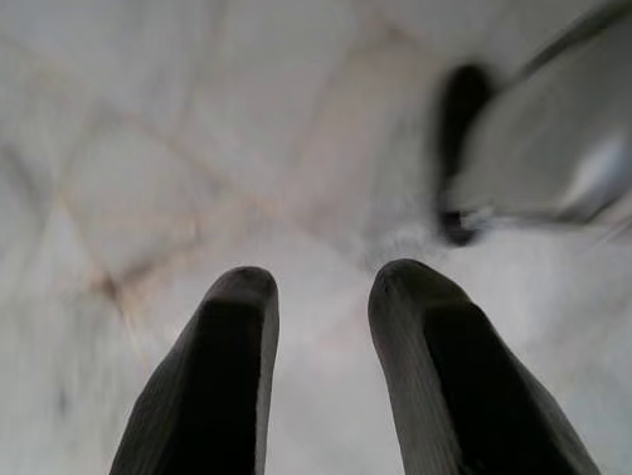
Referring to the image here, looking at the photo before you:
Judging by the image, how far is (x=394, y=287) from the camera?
0.293ft

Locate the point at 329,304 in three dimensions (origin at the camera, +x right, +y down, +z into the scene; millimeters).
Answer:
(16, 87, 667)

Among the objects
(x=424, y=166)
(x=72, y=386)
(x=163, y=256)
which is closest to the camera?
(x=424, y=166)

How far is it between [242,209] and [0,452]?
633mm

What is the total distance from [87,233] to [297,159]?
31.8 cm

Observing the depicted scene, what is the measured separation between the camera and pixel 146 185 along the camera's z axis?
0.664m

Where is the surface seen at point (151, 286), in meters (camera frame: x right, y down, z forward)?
(-0.229, 0.068, 0.698)

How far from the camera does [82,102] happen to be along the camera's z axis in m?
0.660

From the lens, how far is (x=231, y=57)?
61.3cm

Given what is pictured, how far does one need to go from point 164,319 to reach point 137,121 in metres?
0.271

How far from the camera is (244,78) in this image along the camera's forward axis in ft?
2.021

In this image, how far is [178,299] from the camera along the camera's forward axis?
69.5cm

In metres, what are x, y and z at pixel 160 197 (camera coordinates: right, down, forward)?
(-0.205, -0.053, 0.664)

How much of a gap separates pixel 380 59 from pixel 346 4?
7.2 cm

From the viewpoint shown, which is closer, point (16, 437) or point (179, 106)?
point (179, 106)

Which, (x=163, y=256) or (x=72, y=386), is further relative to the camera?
(x=72, y=386)

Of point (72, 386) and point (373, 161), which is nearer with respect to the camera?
point (373, 161)

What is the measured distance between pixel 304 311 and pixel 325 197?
0.509ft

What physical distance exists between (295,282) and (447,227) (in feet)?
0.664

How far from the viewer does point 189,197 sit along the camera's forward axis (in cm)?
65.8

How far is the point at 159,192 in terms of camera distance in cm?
66.3

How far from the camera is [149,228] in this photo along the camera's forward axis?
677 millimetres

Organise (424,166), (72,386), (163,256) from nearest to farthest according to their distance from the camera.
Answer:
1. (424,166)
2. (163,256)
3. (72,386)
